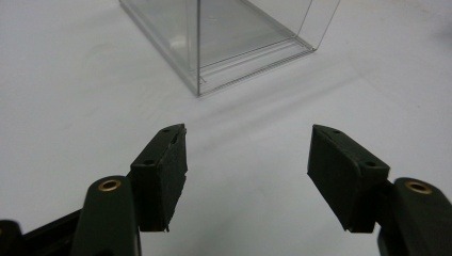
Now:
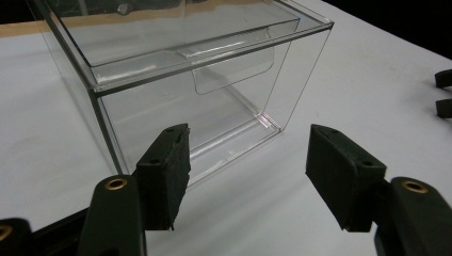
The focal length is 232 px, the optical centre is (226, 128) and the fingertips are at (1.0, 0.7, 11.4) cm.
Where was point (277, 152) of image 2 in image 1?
[310, 65]
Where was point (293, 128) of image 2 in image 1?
[326, 50]
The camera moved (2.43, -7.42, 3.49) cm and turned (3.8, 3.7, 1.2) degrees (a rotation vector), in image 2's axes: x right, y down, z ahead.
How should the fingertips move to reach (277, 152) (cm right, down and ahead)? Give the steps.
In image 1: (310, 65)
Lens distortion: small
Without the rotation = (310, 65) rotated by (-3.8, -3.7, -1.2) degrees = (291, 81)
Parallax in y = 81 - 152 = -71 px
Pixels from centre = 81 - 128 = -47 px
Depth = (focal length · move down - pixels from centre · move ahead) / parallax = (232 · (-7.42) - (-47) · 3.49) / (-71) = (-1721.44 - (-164.03)) / (-71) = -1557.41 / (-71) = 21.9 cm
Right of the camera = (x - centre x) · depth / focal length = (277 - 226) · 21.9 / 232 = 4.8 cm
Down from the camera = (y - centre y) · depth / focal length = (152 - 128) · 21.9 / 232 = 2.3 cm
From the fingertips = (right, down, depth) - fingertips = (4.8, 2.3, 21.9) - (1.0, 0.7, 11.4) = (3.8, 1.6, 10.5) cm
Between the fingers? no
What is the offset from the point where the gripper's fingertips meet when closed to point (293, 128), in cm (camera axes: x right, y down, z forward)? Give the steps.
In image 1: (326, 50)
Lens distortion: small
Without the rotation = (326, 50) rotated by (-3.8, -3.7, -1.2) degrees = (306, 67)
Parallax in y = 67 - 128 = -61 px
Pixels from centre = 67 - 128 = -61 px
Depth = (focal length · move down - pixels from centre · move ahead) / parallax = (232 · (-7.42) - (-61) · 3.49) / (-61) = (-1721.44 - (-212.89)) / (-61) = -1508.55 / (-61) = 24.7 cm
Right of the camera = (x - centre x) · depth / focal length = (293 - 226) · 24.7 / 232 = 7.1 cm
Down from the camera = (y - centre y) · depth / focal length = (128 - 128) · 24.7 / 232 = 0.0 cm
From the fingertips = (right, down, depth) - fingertips = (7.1, 0.0, 24.7) - (1.0, 0.7, 11.4) = (6.1, -0.7, 13.3) cm
Between the fingers? no
